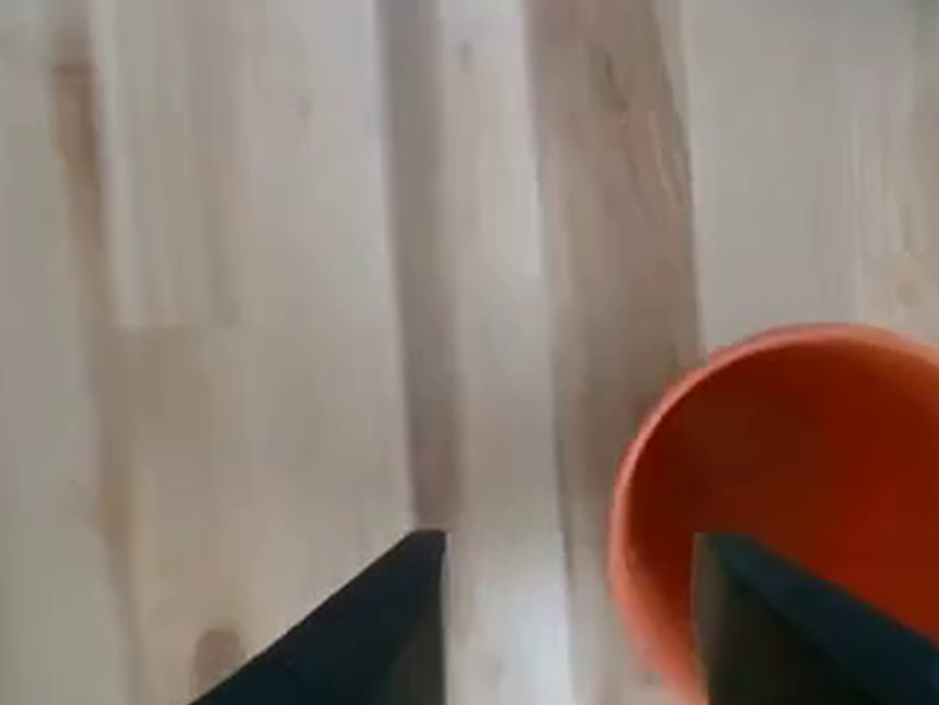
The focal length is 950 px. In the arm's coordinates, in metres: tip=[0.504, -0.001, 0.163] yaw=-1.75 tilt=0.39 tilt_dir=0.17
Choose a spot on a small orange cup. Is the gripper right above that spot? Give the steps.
Small orange cup: pixel (835, 510)
Going straight down, the gripper lands at: (607, 472)
Gap right in the picture: about 0.059 m
Gap up in the picture: about -0.008 m
Picture right, in the arm's axes = (cos(yaw), sin(yaw)) = (cos(-1.75), sin(-1.75)) = (-0.178, -0.984)
Picture up, in the arm's axes = (-sin(yaw), cos(yaw)) = (0.984, -0.178)
Move = gap right * picture right + gap up * picture up = 0.059 * (-0.178, -0.984) + (-0.008) * (0.984, -0.178) = (-0.018, -0.057) m
Goal = tip + move = (0.504, -0.001) + (-0.018, -0.057) = (0.486, -0.058) m
Distance to move = sqrt((-0.018)^2 + (-0.057)^2) = 0.060 m
Lined up (within 0.02 m)? 0.060 >= 0.02, so no
